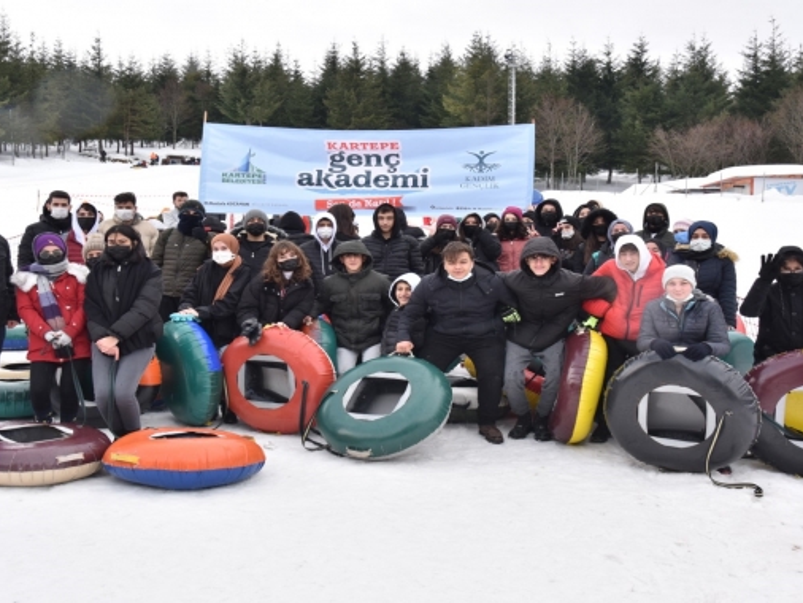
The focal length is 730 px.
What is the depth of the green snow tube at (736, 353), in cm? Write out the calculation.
Opposite edges: (742, 333), (743, 376)
Physical span ≈ 31.8 cm
Apparent span = sqrt((743 - 742)^2 + (376 - 333)^2) = 43 px
Distance from the camera = focal length * physical span / apparent span = 730 * 31.8 / 43 = 539.9 cm
